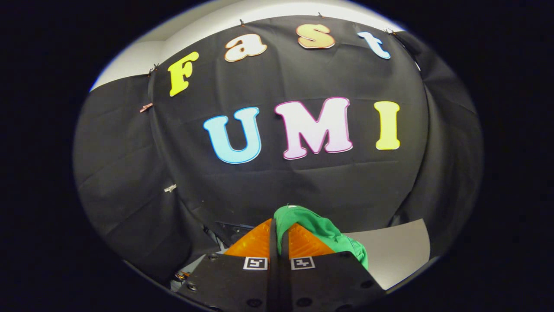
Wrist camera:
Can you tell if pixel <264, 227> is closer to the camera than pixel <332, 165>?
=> yes
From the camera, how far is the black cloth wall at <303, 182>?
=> 79.5 cm
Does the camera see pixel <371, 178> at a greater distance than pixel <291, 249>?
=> yes
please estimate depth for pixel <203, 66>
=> 59.8 cm
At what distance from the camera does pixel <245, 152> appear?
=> 77.8 cm
